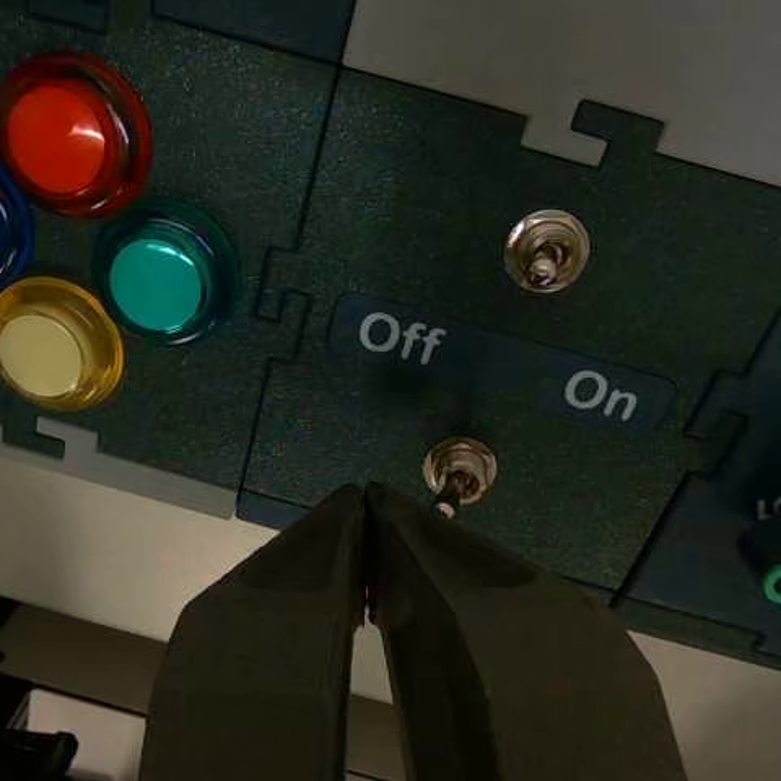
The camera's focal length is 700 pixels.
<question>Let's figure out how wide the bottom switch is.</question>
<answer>I'd put it at 1.7 cm.</answer>
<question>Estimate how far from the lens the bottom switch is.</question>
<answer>Its depth is about 16.2 cm.</answer>
